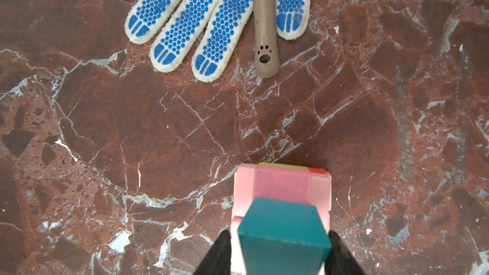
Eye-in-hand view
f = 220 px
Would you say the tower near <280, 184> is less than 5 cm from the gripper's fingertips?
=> yes
